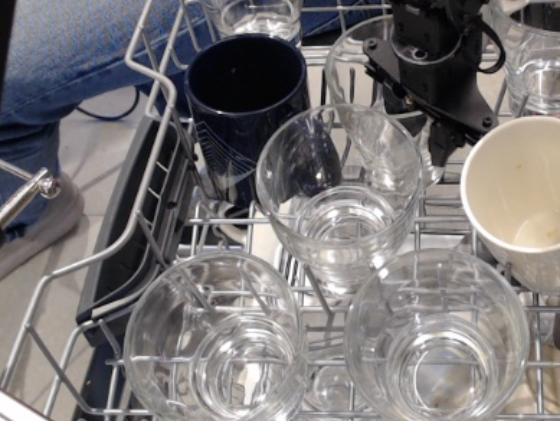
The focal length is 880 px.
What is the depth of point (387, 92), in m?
0.58
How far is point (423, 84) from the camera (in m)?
0.53
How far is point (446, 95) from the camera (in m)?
0.55
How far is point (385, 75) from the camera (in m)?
0.57
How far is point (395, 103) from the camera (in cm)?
58.0
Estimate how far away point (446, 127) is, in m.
0.55
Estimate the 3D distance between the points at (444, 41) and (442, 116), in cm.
6.9
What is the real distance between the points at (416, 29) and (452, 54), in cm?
2.9
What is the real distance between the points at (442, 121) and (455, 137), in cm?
1.5
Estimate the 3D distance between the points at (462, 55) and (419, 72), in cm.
3.0
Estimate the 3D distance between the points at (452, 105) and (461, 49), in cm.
3.6
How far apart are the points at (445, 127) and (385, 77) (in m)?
0.06
